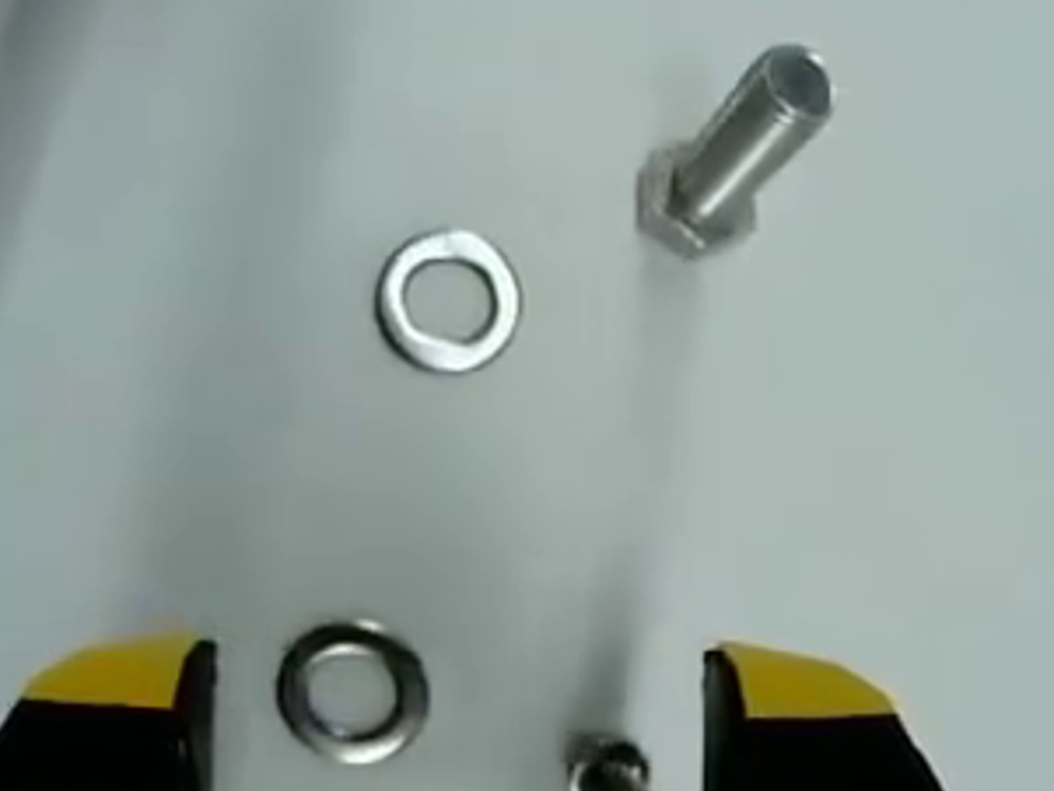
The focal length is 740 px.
> gripper aperture needed for the small washer located at <421, 348>?
0.035 meters.
> Guess how far the small washer located at <421, 348> is from the lens.
0.179 meters.
